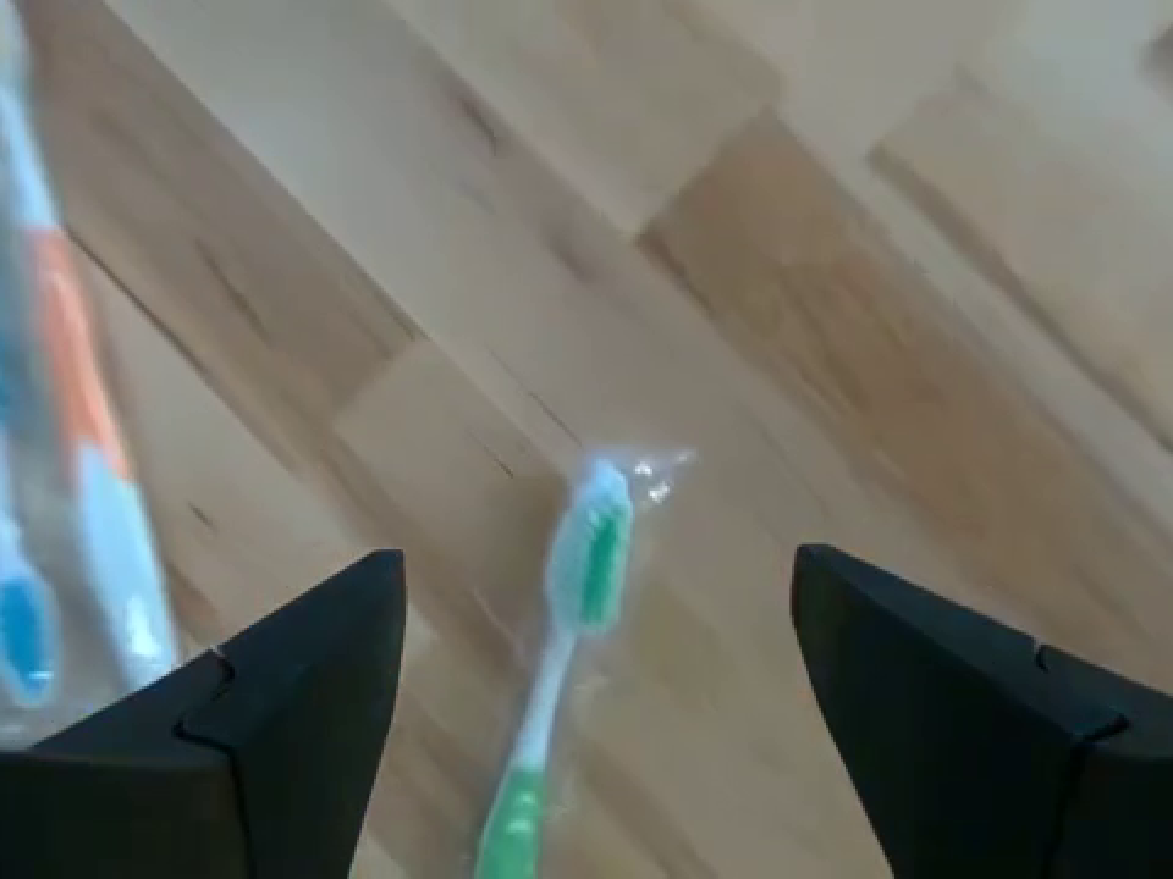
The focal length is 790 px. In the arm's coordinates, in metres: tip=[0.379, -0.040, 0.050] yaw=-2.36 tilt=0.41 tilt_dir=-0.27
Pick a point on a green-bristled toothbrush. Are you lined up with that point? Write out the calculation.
Green-bristled toothbrush: pixel (590, 548)
Spot straight below the gripper: (645, 526)
Error right in the image ~ -0.011 m
Error up in the image ~ -0.004 m
Image right, in the arm's axes = (cos(yaw), sin(yaw)) = (cos(-2.36), sin(-2.36)) = (-0.710, -0.704)
Image up, in the arm's axes = (-sin(yaw), cos(yaw)) = (0.704, -0.710)
Move = error right * image right + error up * image up = -0.011 * (-0.710, -0.704) + (-0.004) * (0.704, -0.710) = (0.005, 0.011) m
New position = tip + move = (0.379, -0.040) + (0.005, 0.011) = (0.384, -0.029) m
Length of the move = sqrt(0.005**2 + 0.011**2) = 0.012 m
Lined up (within 0.02 m)? 0.012 < 0.02, so yes
